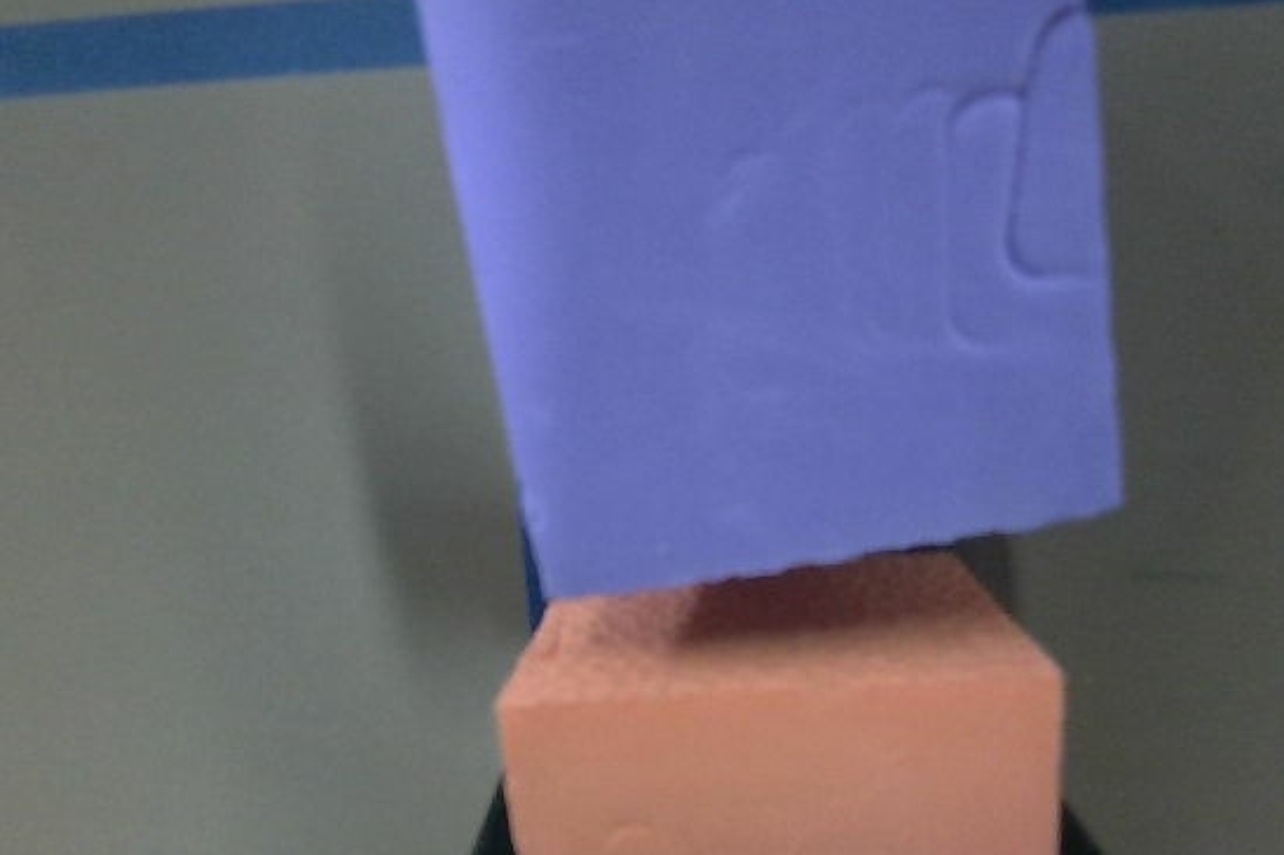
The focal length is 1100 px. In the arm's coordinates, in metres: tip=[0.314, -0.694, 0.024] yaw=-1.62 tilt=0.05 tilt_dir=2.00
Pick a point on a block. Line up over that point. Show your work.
Block: at (786, 781)
Where the gripper would land: (772, 803)
Gap right in the picture ≈ 0.001 m
Gap up in the picture ≈ 0.024 m
Picture right, in the arm's axes = (cos(yaw), sin(yaw)) = (cos(-1.62), sin(-1.62)) = (-0.049, -0.999)
Picture up, in the arm's axes = (-sin(yaw), cos(yaw)) = (0.999, -0.049)
Move = gap right × picture right + gap up × picture up = 0.001 × (-0.049, -0.999) + 0.024 × (0.999, -0.049) = (0.024, -0.002) m
Target = tip + move = (0.314, -0.694) + (0.024, -0.002) = (0.338, -0.696) m
Distance to move = √(0.024² + (-0.002)²) = 0.024 m
Lined up already (within 0.02 m)? 0.024 ≥ 0.02, so no
